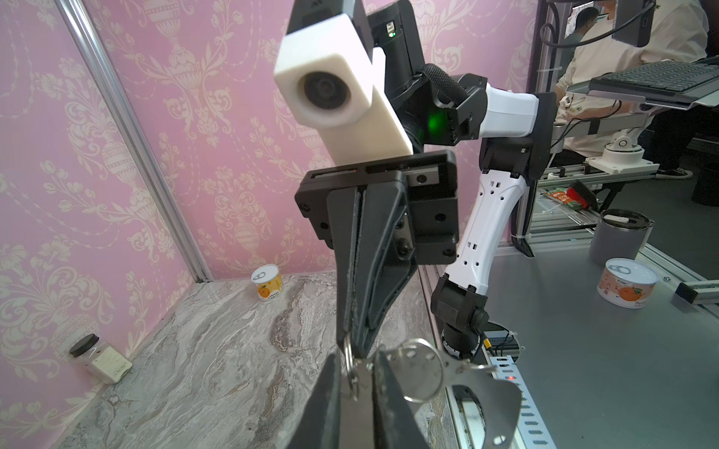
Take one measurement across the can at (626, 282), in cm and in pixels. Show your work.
True span: about 9.6 cm
Endpoints: (619, 305), (635, 260)
Span in pixels = sqrt((635 - 619)^2 + (305 - 260)^2) = 48 px
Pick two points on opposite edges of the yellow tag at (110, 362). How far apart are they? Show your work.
True span: about 6.8 cm
Endpoints: (99, 353), (124, 374)
Span in pixels = sqrt((124 - 99)^2 + (374 - 353)^2) = 33 px
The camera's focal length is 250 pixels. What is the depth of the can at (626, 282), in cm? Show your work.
Distance = focal length * true span / span in pixels = 250 * 9.6 / 48 = 50.0 cm
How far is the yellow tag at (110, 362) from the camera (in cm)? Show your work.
Distance = focal length * true span / span in pixels = 250 * 6.8 / 33 = 51.5 cm
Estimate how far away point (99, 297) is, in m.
0.574
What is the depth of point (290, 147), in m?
0.676
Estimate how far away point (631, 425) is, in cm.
36.1
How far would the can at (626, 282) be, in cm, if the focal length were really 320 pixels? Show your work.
Distance = focal length * true span / span in pixels = 320 * 9.6 / 48 = 64.0 cm
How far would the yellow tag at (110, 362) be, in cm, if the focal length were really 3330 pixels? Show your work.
Distance = focal length * true span / span in pixels = 3330 * 6.8 / 33 = 686.2 cm
